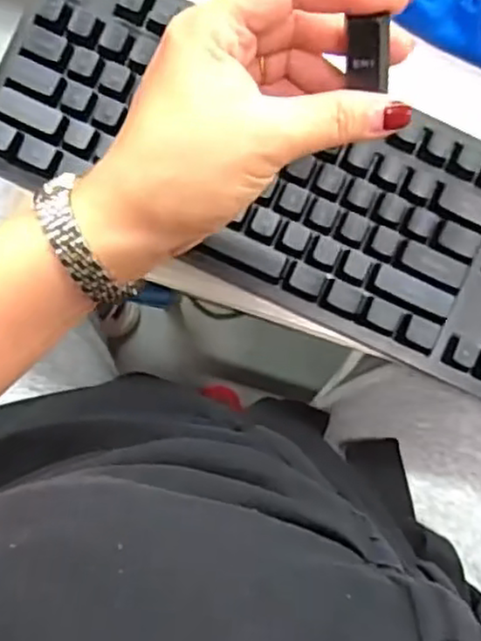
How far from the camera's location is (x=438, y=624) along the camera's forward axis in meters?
0.220

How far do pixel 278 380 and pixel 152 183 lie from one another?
853 millimetres

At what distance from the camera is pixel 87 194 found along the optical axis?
0.269m

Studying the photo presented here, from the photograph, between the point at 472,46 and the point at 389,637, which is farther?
the point at 472,46

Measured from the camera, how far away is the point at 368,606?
0.221 metres

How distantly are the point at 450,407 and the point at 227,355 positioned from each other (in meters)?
0.657

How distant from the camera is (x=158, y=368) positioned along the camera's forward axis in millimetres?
1109

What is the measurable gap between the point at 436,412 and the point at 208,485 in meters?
0.240

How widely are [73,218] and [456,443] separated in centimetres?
31.0

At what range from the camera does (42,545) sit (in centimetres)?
17.9

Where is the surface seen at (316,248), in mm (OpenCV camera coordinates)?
(43, -40, 395)

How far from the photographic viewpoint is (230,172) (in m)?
0.264

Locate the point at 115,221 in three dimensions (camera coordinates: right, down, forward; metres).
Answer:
(-0.047, -0.037, 0.265)

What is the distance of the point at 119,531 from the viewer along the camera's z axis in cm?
19.6

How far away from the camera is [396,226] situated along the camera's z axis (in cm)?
39.9

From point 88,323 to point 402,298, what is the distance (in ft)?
0.951

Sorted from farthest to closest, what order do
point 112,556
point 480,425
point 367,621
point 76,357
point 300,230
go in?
point 76,357
point 480,425
point 300,230
point 367,621
point 112,556

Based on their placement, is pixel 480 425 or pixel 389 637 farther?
pixel 480 425

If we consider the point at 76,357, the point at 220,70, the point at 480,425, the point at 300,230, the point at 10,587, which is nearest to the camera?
the point at 10,587

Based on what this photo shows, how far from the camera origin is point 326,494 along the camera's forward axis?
32.9cm

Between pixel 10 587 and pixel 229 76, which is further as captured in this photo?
pixel 229 76

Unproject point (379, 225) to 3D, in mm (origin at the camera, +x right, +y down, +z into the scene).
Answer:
(78, -54, 396)

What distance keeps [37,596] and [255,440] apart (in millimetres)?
226
